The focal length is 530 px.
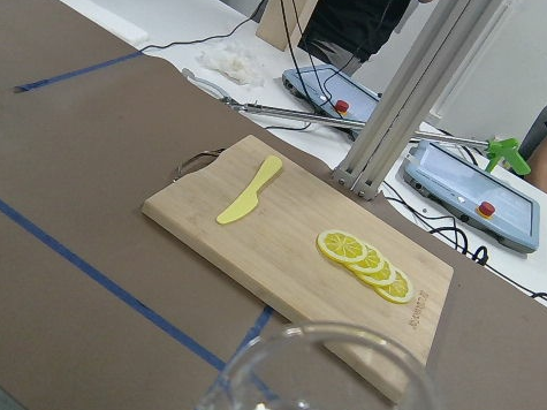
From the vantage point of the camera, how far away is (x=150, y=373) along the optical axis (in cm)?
43.7

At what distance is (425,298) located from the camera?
2.051 feet

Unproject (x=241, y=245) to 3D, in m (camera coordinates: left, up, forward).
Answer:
(0.034, -0.043, 0.565)

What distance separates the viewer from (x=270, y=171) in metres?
0.68

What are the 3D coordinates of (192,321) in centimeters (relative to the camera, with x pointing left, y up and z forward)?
(7.3, -10.6, 49.2)

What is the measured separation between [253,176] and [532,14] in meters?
2.09

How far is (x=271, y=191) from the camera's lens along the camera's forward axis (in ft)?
2.16

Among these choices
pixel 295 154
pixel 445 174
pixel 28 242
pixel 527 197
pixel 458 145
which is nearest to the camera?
pixel 28 242

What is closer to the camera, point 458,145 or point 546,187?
point 458,145

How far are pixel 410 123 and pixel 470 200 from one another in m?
0.46

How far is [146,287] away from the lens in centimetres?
49.9

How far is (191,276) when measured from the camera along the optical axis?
53.1cm

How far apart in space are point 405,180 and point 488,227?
18.2 cm

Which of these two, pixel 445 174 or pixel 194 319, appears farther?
pixel 445 174

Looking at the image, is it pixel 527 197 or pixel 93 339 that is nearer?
pixel 93 339

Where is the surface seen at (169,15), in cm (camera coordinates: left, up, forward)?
(25.0, 45.7, 126.2)

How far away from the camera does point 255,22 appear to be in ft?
4.77

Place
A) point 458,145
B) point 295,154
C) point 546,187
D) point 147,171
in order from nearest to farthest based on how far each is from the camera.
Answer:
point 147,171 < point 295,154 < point 458,145 < point 546,187

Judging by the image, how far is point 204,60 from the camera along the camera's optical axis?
1.14 metres

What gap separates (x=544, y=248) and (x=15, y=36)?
104.9 centimetres

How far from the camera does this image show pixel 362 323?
55.3 cm

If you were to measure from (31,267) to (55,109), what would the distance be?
0.825 feet

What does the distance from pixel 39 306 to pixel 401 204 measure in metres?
0.72
